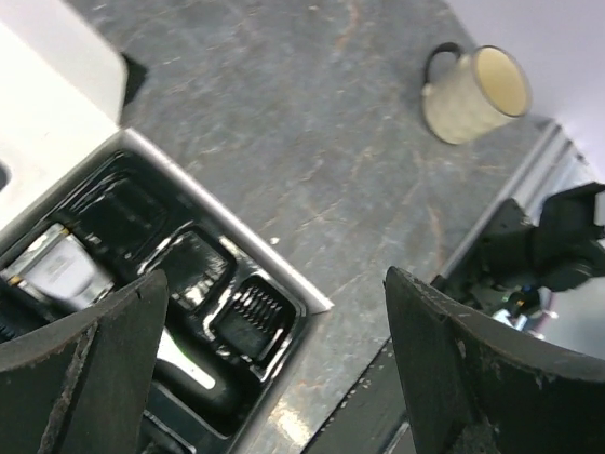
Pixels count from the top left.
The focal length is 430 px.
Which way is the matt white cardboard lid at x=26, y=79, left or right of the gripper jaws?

left

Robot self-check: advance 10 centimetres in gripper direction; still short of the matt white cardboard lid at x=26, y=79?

yes

